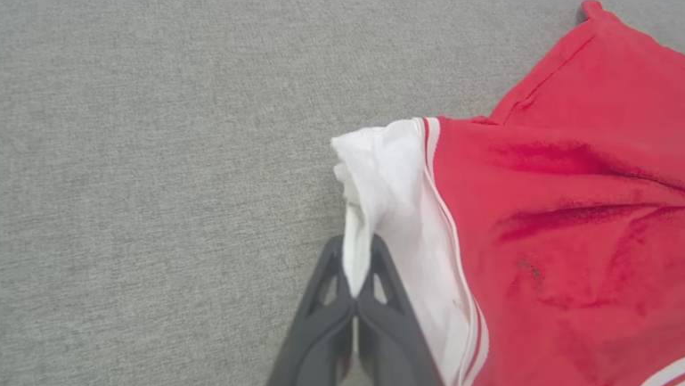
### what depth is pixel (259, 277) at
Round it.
approximately 20cm

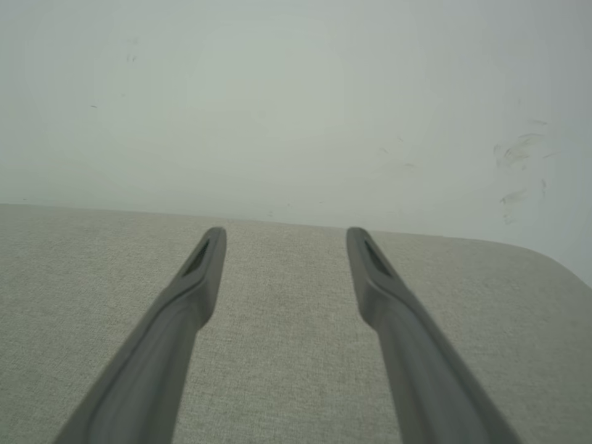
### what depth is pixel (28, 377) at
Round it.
approximately 22cm

